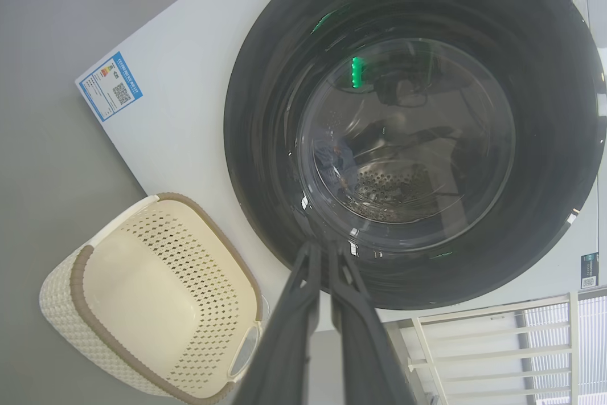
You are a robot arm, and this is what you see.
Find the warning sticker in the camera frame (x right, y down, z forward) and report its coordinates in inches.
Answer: (-13.6, -6.7, 16.5)
